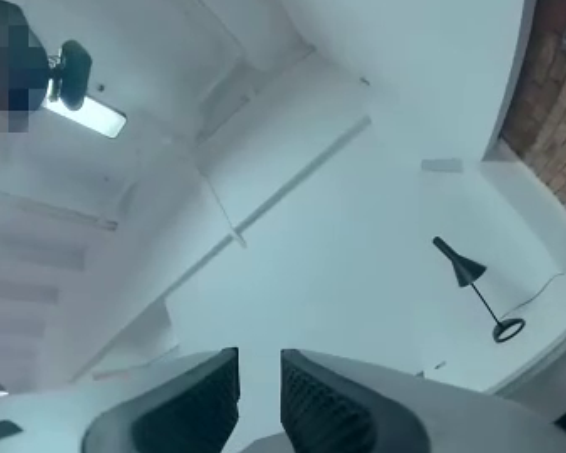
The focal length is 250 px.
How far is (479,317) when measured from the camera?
0.997 metres

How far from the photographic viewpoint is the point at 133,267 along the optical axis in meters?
2.261

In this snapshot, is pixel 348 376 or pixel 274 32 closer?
pixel 348 376

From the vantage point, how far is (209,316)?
1.748m

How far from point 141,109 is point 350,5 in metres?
1.661

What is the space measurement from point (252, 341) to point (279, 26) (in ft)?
7.304

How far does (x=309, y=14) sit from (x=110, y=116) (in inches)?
54.35

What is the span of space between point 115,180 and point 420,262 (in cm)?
267.5

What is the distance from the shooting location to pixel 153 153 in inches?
85.24

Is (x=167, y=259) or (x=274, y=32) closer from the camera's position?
(x=274, y=32)

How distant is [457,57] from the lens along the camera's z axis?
0.675m

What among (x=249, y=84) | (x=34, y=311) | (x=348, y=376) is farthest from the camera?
(x=34, y=311)

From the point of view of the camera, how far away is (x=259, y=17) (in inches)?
57.81

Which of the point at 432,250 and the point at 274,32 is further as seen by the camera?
the point at 274,32

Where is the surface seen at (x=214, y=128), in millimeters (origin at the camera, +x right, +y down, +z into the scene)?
(-589, -858, 2065)

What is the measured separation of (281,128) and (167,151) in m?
1.214

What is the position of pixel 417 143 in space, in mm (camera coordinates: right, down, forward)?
(682, -417, 1183)

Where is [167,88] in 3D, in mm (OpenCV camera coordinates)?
(-886, -1087, 1706)

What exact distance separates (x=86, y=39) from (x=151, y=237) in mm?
1701

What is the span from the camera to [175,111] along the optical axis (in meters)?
1.902

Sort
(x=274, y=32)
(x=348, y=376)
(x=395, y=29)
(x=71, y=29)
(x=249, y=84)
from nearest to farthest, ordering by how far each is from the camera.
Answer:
1. (x=348, y=376)
2. (x=395, y=29)
3. (x=71, y=29)
4. (x=274, y=32)
5. (x=249, y=84)

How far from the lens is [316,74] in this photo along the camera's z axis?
5.513ft

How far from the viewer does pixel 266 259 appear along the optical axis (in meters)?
1.626
